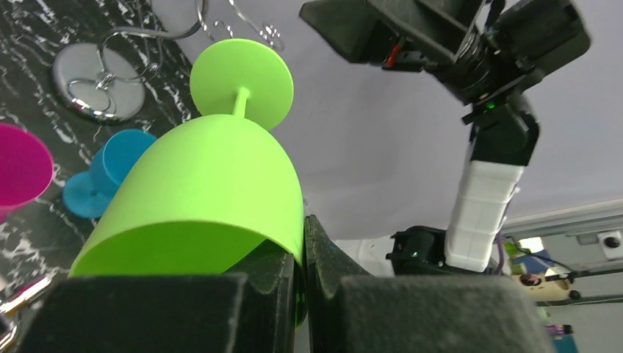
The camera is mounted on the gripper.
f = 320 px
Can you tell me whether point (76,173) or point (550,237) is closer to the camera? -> Point (76,173).
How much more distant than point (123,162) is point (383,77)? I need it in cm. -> 20.1 cm.
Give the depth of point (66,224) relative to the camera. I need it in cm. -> 46.0 cm.
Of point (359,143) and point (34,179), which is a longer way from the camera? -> Point (359,143).
